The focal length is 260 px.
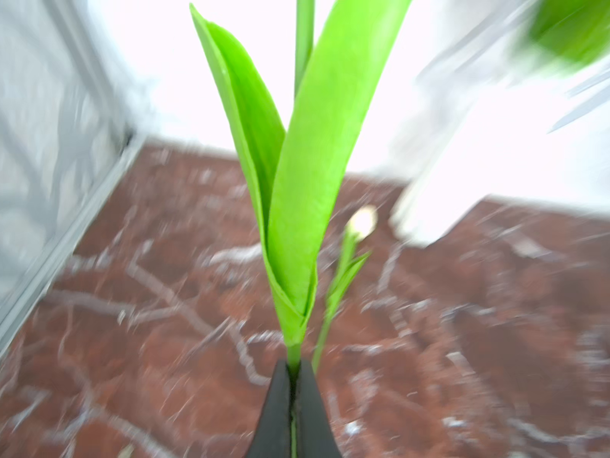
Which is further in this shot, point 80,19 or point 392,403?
point 80,19

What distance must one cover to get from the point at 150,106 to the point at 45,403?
42.0cm

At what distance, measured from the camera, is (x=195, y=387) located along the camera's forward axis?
26.5cm

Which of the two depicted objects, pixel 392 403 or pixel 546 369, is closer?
pixel 392 403

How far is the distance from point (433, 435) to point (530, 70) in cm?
34.0

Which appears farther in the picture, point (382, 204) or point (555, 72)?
point (382, 204)

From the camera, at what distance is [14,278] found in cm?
32.8

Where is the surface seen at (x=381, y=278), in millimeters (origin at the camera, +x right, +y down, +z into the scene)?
(109, 65, 372)

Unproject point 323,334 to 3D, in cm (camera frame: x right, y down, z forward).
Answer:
(2.2, 11.8, 30.9)

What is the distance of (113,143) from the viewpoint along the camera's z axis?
0.465 metres

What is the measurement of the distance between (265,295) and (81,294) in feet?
0.719

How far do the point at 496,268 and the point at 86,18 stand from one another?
696 millimetres

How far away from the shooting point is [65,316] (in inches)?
11.00

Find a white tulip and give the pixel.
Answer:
(298, 199)

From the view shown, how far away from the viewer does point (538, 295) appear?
1.305ft

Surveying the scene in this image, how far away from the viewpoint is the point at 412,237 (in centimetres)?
40.1

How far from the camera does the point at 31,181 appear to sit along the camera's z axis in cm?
33.2

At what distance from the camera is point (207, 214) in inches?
14.96
